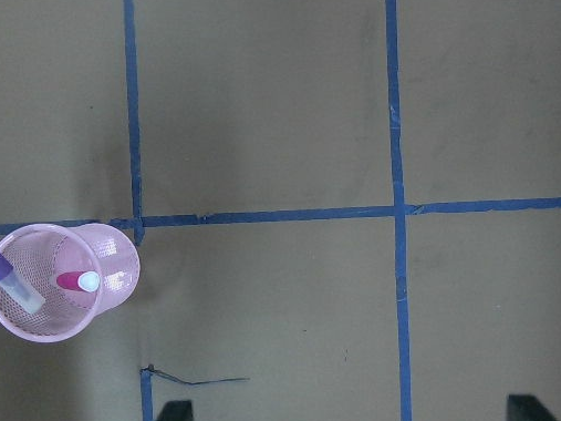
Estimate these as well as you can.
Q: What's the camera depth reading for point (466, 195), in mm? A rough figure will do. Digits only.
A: 476
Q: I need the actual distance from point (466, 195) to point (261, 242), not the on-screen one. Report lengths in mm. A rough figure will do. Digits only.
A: 198
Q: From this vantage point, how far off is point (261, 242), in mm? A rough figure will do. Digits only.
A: 488
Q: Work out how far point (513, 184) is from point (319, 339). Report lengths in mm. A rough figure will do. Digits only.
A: 235
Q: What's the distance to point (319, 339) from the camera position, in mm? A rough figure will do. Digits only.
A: 485
